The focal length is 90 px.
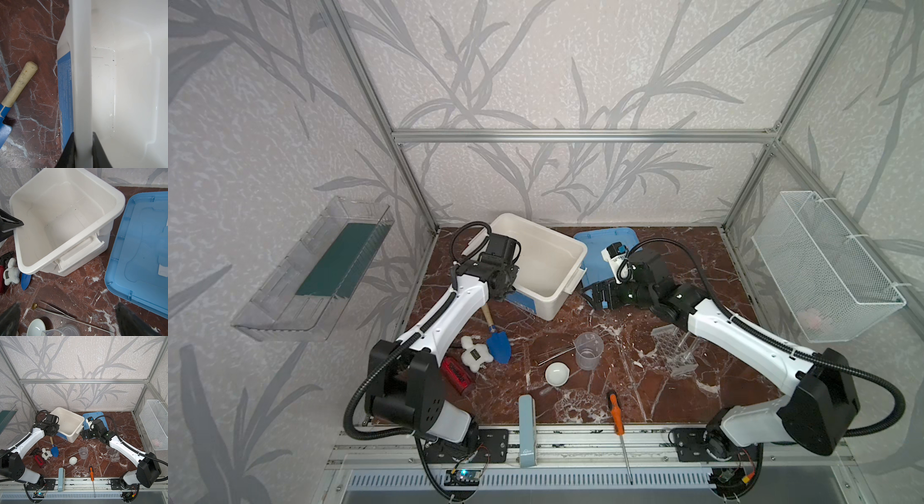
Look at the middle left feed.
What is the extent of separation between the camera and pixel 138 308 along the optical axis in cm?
25.9

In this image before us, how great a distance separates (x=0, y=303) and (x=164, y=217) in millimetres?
653

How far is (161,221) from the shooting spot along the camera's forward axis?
32.6 centimetres

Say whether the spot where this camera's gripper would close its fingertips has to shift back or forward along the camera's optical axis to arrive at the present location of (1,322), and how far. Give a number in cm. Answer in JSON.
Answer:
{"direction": "back", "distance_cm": 3.3}

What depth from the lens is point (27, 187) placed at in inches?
12.22

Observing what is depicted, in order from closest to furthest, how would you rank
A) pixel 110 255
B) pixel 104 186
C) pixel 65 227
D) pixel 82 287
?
pixel 104 186
pixel 82 287
pixel 110 255
pixel 65 227

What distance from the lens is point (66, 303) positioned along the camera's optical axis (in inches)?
11.52

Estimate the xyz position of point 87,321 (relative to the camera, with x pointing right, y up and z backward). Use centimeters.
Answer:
(0.7, -17.9, -26.5)

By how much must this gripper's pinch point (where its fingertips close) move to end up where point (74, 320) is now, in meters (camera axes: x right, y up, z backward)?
(-0.010, -0.134, -0.179)

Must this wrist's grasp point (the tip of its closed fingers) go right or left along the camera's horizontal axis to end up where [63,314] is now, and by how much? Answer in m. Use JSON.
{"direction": "left", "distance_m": 0.046}

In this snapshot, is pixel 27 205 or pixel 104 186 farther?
pixel 27 205

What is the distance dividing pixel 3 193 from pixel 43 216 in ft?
1.023

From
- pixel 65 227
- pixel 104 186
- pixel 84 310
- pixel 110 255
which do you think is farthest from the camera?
pixel 65 227

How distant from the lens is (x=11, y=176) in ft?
1.538

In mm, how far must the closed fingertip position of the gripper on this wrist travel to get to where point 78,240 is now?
106

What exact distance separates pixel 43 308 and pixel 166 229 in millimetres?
435

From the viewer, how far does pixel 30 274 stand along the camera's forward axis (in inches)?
6.63

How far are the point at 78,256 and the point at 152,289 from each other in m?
0.196

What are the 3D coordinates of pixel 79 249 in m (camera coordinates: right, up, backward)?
(-0.013, 0.004, -0.217)

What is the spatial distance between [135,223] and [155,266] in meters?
0.135

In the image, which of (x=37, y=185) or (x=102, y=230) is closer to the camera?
(x=102, y=230)

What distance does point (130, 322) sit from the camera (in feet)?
0.256

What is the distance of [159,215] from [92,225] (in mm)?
271

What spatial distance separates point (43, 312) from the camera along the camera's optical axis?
0.294 metres

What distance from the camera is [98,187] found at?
216 mm

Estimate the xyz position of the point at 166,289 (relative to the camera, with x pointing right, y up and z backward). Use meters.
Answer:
(0.187, -0.083, -0.259)
